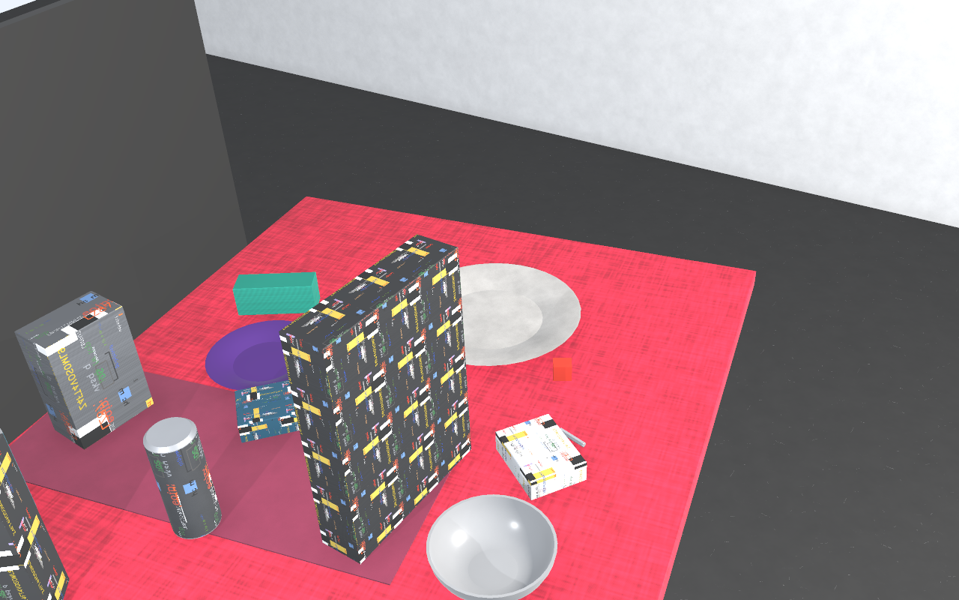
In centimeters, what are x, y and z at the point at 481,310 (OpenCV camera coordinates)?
(0.3, 1.6, 129.2)

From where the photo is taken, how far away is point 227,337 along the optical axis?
48.83 inches

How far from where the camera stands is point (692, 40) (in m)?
3.164

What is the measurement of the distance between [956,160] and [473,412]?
7.831 feet

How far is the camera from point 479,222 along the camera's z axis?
3114 millimetres

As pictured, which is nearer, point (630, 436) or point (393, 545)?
point (393, 545)

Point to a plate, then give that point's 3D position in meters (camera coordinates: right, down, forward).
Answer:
(249,356), at (-0.316, 0.078, 1.222)

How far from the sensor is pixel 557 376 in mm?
1155

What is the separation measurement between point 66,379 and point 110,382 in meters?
0.061

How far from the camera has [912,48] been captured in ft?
9.065

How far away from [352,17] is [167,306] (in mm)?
2785

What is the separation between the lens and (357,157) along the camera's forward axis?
142.00 inches

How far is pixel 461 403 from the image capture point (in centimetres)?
100.4

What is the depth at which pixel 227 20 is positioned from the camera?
4.557 m

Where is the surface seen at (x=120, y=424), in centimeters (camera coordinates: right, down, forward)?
(-45.1, 15.6, 111.8)

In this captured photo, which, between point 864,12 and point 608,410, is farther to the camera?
point 864,12

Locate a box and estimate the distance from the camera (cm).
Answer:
(265, 411), 108.7 cm

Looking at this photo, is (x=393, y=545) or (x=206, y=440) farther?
(x=206, y=440)

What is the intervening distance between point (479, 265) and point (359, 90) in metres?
3.067
